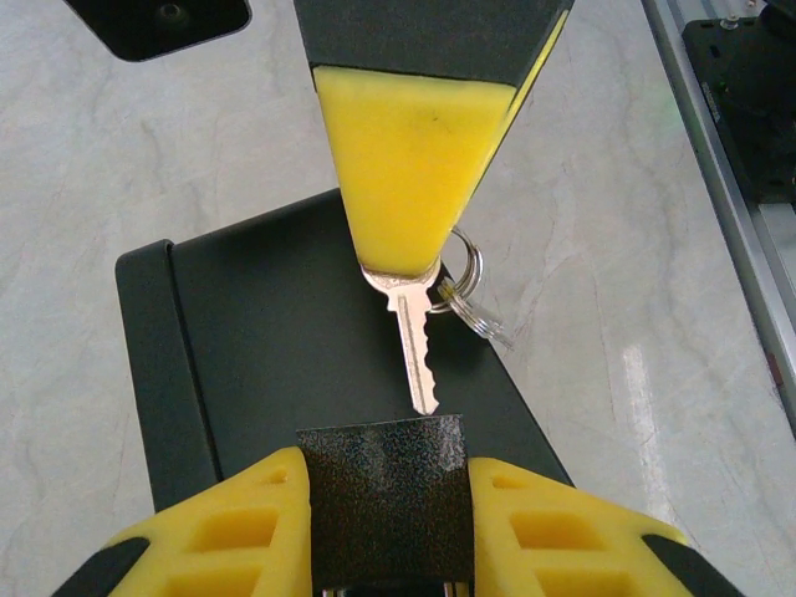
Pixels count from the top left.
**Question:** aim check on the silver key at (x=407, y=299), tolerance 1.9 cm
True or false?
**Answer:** false

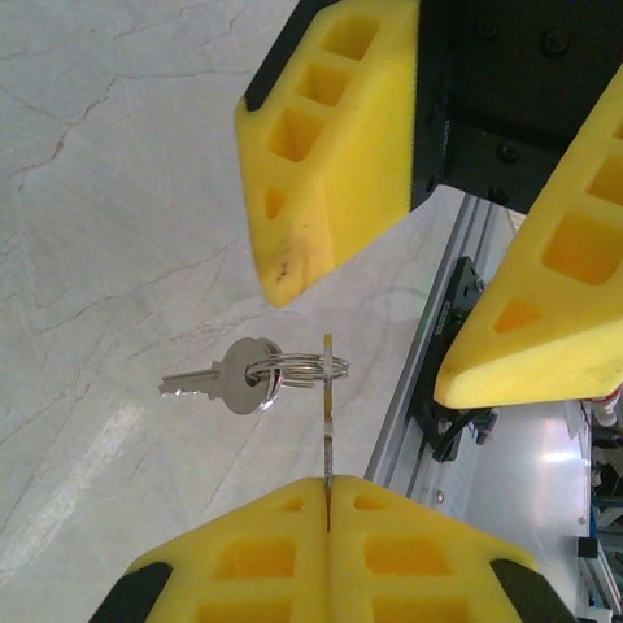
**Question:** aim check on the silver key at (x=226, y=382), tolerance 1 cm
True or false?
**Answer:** false

